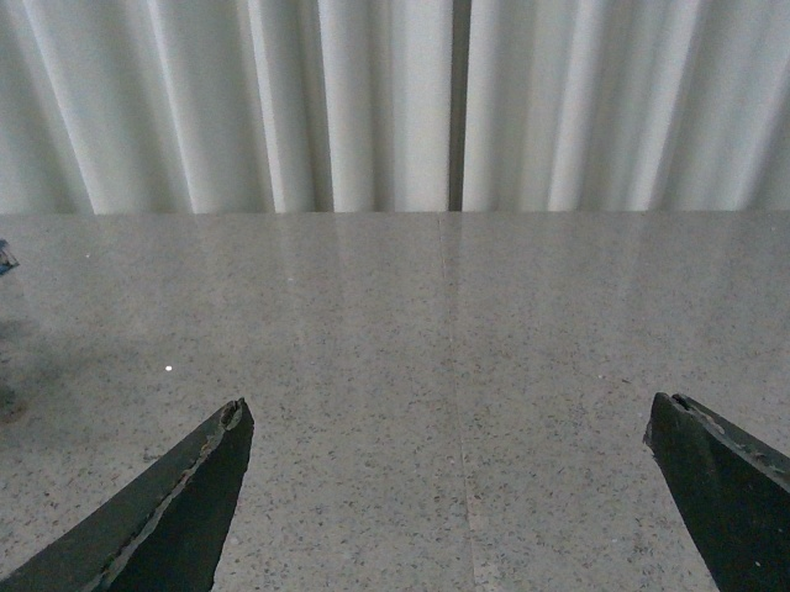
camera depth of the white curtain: 63 centimetres
